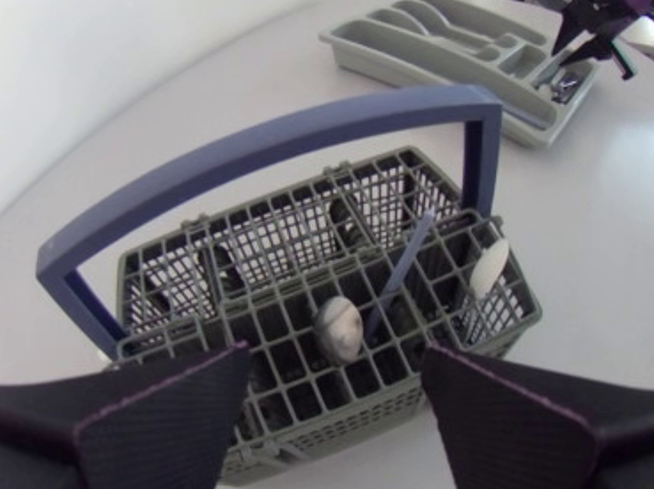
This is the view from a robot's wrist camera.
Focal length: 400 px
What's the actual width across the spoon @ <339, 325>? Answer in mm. 22mm
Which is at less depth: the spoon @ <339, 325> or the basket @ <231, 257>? Pretty sure it's the spoon.
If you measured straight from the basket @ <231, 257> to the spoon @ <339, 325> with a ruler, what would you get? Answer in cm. Roughly 9.8cm in a straight line.
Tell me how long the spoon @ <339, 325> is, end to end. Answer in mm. 31mm.
